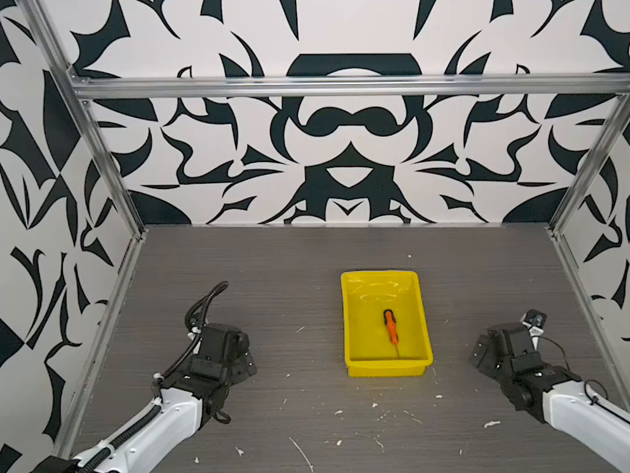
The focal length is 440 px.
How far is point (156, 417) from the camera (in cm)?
54.7
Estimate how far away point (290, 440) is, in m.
0.866
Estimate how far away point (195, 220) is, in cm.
127.7
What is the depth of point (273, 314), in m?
1.045
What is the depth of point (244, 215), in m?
1.254
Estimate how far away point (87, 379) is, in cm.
100.2
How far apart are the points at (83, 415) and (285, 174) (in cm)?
71.8
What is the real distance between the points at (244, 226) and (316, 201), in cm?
21.8
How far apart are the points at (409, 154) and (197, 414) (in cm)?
80.2
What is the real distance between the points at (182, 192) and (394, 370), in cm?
72.2
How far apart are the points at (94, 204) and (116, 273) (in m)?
0.213
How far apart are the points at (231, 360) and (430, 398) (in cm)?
43.6
